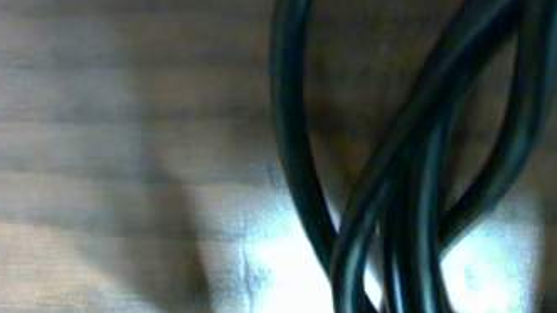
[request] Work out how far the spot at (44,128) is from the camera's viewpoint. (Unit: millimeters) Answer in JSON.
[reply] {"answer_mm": 92}
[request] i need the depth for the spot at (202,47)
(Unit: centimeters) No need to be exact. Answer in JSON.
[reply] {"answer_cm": 8}
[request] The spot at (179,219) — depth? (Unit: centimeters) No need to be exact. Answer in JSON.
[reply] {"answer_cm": 9}
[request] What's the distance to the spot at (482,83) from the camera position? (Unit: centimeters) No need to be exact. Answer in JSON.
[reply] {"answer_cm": 8}
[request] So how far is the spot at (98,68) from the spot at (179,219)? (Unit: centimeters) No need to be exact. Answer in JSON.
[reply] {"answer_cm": 3}
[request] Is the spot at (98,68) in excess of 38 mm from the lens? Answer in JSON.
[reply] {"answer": true}
